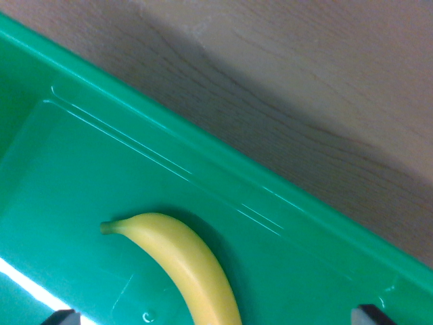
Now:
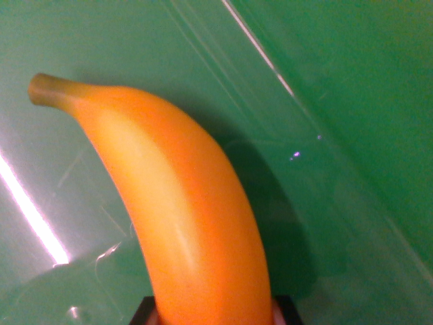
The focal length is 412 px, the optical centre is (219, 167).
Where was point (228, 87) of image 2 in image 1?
[173, 194]
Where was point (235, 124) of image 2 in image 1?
[183, 208]
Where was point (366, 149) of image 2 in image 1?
[237, 196]
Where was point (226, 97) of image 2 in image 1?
[175, 199]
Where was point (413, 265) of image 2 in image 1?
[273, 233]
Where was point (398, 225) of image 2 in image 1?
[261, 220]
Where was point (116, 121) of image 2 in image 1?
[140, 231]
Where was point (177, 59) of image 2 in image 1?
[149, 192]
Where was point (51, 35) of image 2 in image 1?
[93, 204]
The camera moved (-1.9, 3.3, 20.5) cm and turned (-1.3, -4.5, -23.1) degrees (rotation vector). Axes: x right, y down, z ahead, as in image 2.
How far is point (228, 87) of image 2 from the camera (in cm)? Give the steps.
Match in image 1: (173, 194)
Lens distortion: small
Without the rotation = (173, 194) rotated by (1.3, 4.5, 23.1) degrees = (200, 171)
Parallax in y = 171 - 87 = 84 px
Pixels from centre = 171 - 167 = 4 px
Depth = (focal length * move down - pixels from centre * move ahead) / parallax = (412 * 3.3 - 4 * 20.5) / 84 = (1359.6 - 82) / 84 = 1277.6 / 84 = 15.2 cm
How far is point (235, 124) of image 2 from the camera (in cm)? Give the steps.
Match in image 1: (183, 208)
Lens distortion: small
Without the rotation = (183, 208) rotated by (1.3, 4.5, 23.1) degrees = (203, 188)
Parallax in y = 188 - 124 = 64 px
Pixels from centre = 188 - 167 = 21 px
Depth = (focal length * move down - pixels from centre * move ahead) / parallax = (412 * 3.3 - 21 * 20.5) / 64 = (1359.6 - 430.5) / 64 = 929.1 / 64 = 14.5 cm
